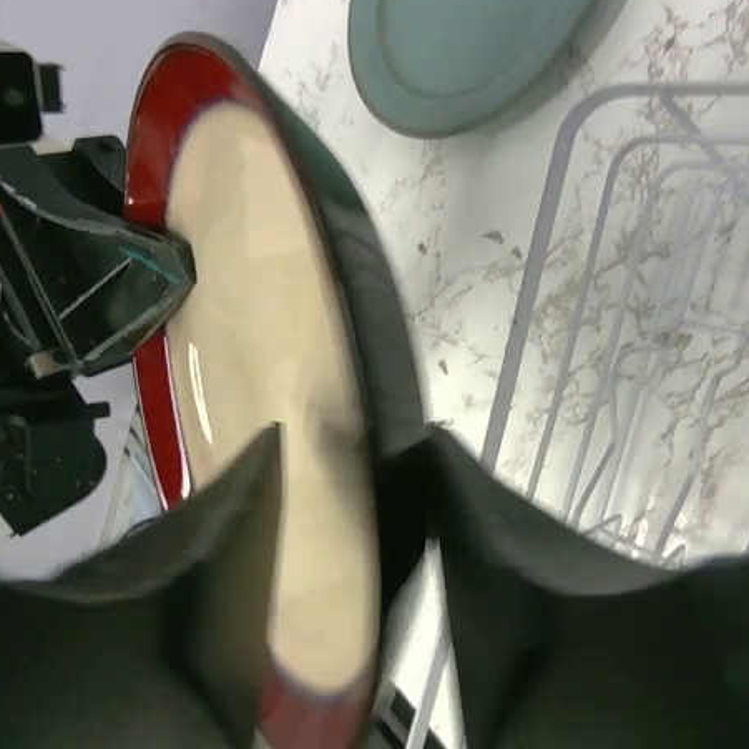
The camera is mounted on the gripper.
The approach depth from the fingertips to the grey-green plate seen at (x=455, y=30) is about 37.2 centimeters.
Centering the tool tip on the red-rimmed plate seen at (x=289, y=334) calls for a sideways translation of 1.8 centimeters left.
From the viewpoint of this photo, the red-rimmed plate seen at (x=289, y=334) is 17.1 centimeters away.
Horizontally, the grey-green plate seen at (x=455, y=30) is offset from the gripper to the right.
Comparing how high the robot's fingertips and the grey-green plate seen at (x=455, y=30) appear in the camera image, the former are lower.
